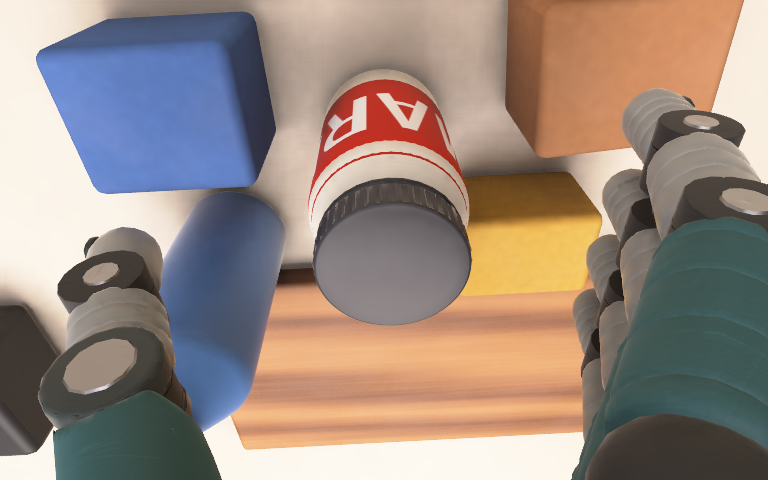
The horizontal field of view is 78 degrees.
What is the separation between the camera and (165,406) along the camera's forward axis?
88 millimetres

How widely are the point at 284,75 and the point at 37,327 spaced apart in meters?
0.249

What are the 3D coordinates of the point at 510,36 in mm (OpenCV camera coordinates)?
(57, -92, 213)

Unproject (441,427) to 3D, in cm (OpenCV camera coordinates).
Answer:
(4.6, 15.1, 38.0)

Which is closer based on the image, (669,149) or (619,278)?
(669,149)

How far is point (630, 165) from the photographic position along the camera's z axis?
0.873ft

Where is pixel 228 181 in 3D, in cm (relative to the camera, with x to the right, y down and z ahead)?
(-6.5, -2.4, 19.7)

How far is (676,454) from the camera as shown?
0.042 metres

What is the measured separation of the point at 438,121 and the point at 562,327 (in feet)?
0.616

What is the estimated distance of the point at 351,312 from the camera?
161 millimetres

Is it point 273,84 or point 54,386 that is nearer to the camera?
point 54,386

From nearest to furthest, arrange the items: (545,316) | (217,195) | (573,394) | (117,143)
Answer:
(117,143) < (217,195) < (545,316) < (573,394)

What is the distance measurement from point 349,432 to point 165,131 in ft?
0.935

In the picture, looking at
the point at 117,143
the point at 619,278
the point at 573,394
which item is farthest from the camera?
the point at 573,394

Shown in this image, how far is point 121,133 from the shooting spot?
0.603 ft

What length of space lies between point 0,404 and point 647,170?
36.2 cm

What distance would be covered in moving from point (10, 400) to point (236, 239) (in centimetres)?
19.7

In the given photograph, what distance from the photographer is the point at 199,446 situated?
3.36 inches

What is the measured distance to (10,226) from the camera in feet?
0.912

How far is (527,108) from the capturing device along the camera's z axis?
200 millimetres

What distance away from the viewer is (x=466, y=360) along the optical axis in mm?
333

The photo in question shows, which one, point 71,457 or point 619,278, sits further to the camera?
point 619,278

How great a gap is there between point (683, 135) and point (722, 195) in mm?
27
